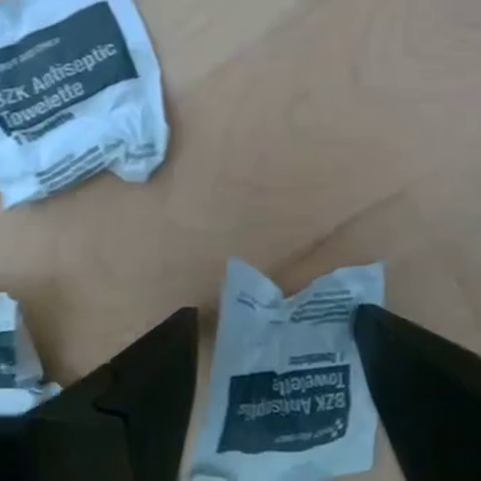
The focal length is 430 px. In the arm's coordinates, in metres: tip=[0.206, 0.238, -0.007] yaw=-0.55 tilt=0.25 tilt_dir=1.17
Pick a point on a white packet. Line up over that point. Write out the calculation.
White packet: at (291, 368)
Spot straight below the gripper: (274, 320)
Error right in the image ≈ 0.004 m
Error up in the image ≈ -0.009 m
Image right, in the arm's axes = (cos(yaw), sin(yaw)) = (cos(-0.55), sin(-0.55)) = (0.853, -0.523)
Image up, in the arm's axes = (-sin(yaw), cos(yaw)) = (0.523, 0.853)
Move = error right * image right + error up * image up = 0.004 * (0.853, -0.523) + (-0.009) * (0.523, 0.853) = (-0.001, -0.010) m
Target = tip + move = (0.206, 0.238) + (-0.001, -0.010) = (0.205, 0.228) m
Distance to move = sqrt((-0.001)^2 + (-0.010)^2) = 0.010 m
Lined up before the move (within 0.02 m)? 0.010 < 0.02, so yes
